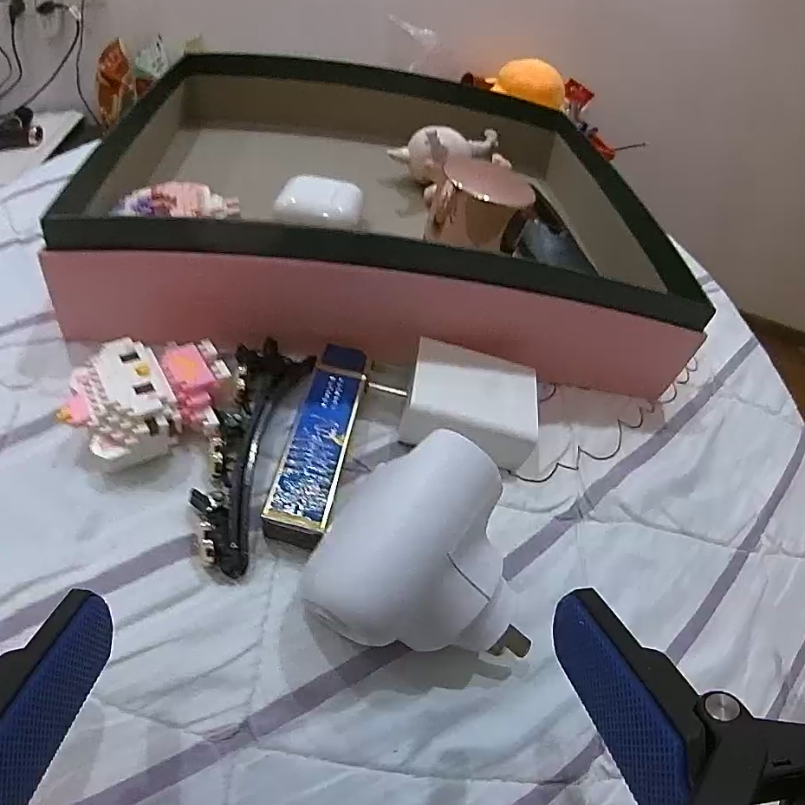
- To tow the black hair clip closer to the centre of the photo, which side of it should the rope be tied to, right or left?
= right
- Splitting the image down the middle and listing items per half, on which half's list, right or left, does the black hair clip appear?
= left
- Suppose the metal prongs got nudged directly toward the blue printed bar. Would it move to the left or right in the image?
= left
- Trimming a strip off just one side edge, which side, left or right, would you crop to cut out the metal prongs but keep the blue printed bar?
= right
